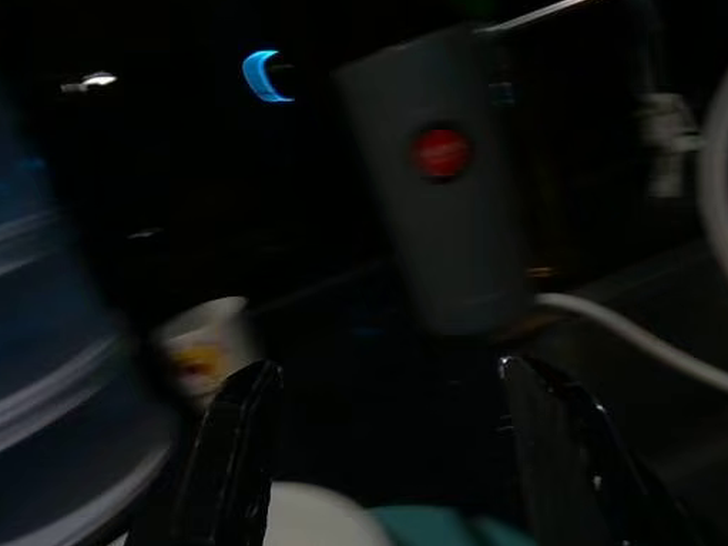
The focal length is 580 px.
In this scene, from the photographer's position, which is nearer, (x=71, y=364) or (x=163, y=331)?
(x=71, y=364)

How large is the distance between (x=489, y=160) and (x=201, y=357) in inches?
11.40

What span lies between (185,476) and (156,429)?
45.1cm

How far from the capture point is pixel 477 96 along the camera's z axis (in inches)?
17.42

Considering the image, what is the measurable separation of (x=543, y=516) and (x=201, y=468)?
52 millimetres

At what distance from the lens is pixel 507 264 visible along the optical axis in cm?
47.7

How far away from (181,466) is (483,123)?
1.358ft

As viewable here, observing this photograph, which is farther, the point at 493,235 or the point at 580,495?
the point at 493,235

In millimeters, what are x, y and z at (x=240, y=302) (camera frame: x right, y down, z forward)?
(-117, 28, 540)

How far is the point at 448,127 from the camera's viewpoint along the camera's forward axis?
43.6 cm

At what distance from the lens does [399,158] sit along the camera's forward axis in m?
0.449

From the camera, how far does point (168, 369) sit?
0.503 metres

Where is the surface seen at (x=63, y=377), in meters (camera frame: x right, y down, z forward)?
(-0.206, 0.071, 0.389)

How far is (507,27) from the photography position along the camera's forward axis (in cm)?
46.5

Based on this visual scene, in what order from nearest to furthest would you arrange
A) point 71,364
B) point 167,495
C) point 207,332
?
1. point 167,495
2. point 71,364
3. point 207,332

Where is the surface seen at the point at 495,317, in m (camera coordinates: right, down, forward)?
(0.109, 0.037, 0.483)

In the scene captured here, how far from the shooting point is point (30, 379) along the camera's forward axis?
0.394 meters

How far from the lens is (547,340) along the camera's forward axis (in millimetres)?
504

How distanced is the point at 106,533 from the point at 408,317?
1.049ft

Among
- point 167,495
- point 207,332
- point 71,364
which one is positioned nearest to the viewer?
point 167,495

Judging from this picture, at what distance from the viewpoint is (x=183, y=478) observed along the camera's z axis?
7.1 centimetres

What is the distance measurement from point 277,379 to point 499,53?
1.520ft

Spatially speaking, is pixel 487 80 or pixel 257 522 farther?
pixel 487 80
